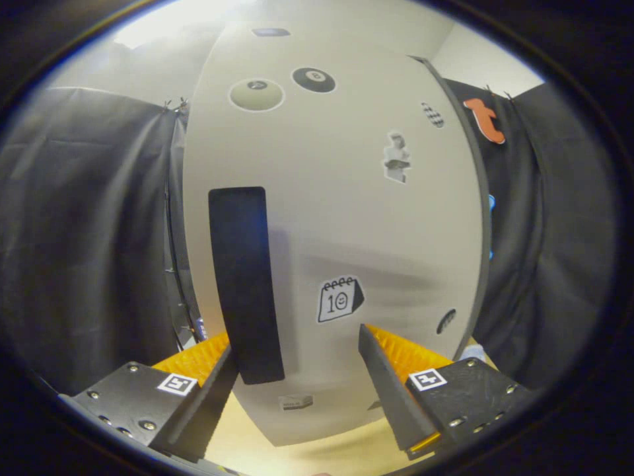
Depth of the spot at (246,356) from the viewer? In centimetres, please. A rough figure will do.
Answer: around 11 centimetres
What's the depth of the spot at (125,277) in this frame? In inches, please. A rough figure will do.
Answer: around 22 inches
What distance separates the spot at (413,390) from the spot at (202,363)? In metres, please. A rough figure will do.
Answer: around 0.11 metres
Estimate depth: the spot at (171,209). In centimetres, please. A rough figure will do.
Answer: around 74 centimetres
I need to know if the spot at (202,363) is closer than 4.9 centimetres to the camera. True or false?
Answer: false
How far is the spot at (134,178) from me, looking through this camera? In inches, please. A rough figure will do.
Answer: around 24 inches
